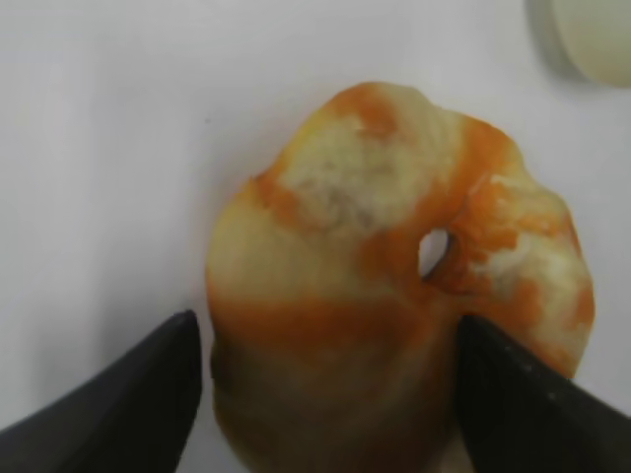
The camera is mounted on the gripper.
distance from the surface at (9, 27) to the surface at (126, 68) is roughly 2.6 cm
Comparing the surface at (120, 318) and the surface at (9, 27), the smaller distance from the camera belongs to the surface at (9, 27).
The camera sees the surface at (126, 68) at a depth of 11.4 cm.
From the camera's viewpoint, the closer of the surface at (152, 352) and the surface at (123, 152) is the surface at (152, 352).
